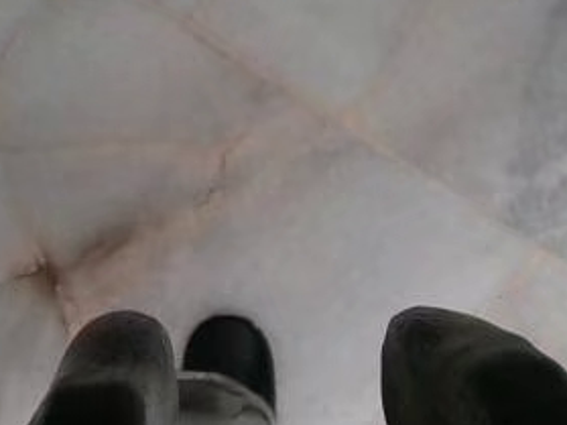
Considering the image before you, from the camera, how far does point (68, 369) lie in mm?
82

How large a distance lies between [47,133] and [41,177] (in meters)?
0.036

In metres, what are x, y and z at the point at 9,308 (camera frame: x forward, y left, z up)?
(0.628, 0.216, -0.075)

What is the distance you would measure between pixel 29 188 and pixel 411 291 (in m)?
0.307

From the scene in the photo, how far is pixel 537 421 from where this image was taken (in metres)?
0.070

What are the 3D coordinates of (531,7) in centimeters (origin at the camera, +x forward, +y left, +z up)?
(66.1, -18.6, 15.4)

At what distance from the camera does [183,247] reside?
0.635 meters

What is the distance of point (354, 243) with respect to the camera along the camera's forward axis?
0.640 meters

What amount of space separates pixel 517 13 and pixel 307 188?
20.6cm

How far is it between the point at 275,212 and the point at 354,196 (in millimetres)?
62

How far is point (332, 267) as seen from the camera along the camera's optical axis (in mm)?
638

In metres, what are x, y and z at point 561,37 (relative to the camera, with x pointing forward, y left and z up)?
(0.661, -0.209, 0.130)

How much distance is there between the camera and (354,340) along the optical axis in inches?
24.95

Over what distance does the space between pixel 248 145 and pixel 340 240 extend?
10.2cm

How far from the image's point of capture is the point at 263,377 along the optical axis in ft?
1.986

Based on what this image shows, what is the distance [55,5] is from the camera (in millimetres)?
648

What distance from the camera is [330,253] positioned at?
63.9 centimetres

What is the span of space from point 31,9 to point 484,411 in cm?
63.9
